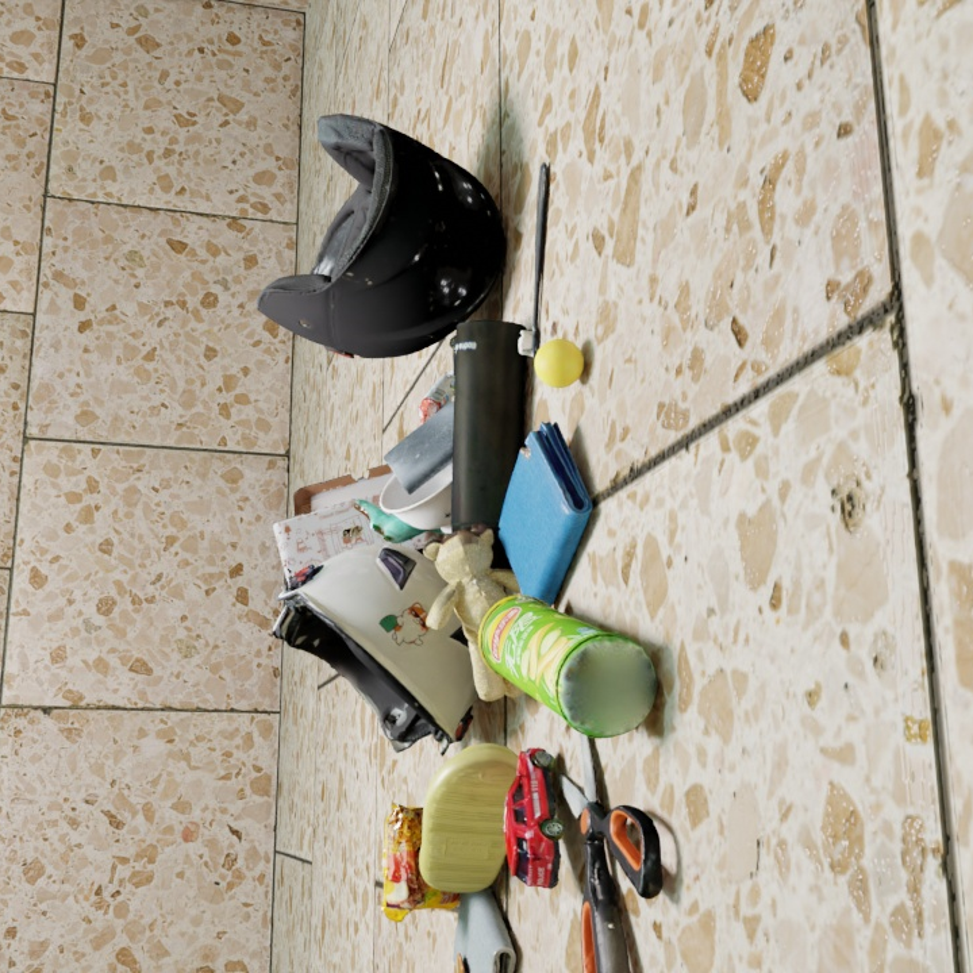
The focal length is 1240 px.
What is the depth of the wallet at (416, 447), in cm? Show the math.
Edge pixels: (451, 406), (396, 486)
Actual size parallel to the image plane ≈ 9.9 cm
Size in pixels = √((451 - 396)² + (486 - 406)²) = 97 px
Depth = focal length × actual size / size in pixels = 1240 × 9.9 / 97 = 126.6 cm
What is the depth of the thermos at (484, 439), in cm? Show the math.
Edge pixels: (491, 320), (487, 527)
Actual size parallel to the image plane ≈ 19.5 cm
Size in pixels = √((491 - 487)² + (527 - 320)²) = 207 px
Depth = focal length × actual size / size in pixels = 1240 × 19.5 / 207 = 116.8 cm
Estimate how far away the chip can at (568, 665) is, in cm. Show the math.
Edge pixels: (481, 622), (653, 708)
Actual size parallel to the image plane ≈ 14.2 cm
Size in pixels = √((653 - 481)² + (708 - 622)²) = 192 px
Depth = focal length × actual size / size in pixels = 1240 × 14.2 / 192 = 91.7 cm
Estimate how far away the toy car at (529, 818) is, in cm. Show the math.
Edge pixels: (534, 748), (533, 886)
Actual size parallel to the image plane ≈ 11.0 cm
Size in pixels = √((534 - 533)² + (886 - 748)²) = 138 px
Depth = focal length × actual size / size in pixels = 1240 × 11.0 / 138 = 98.8 cm
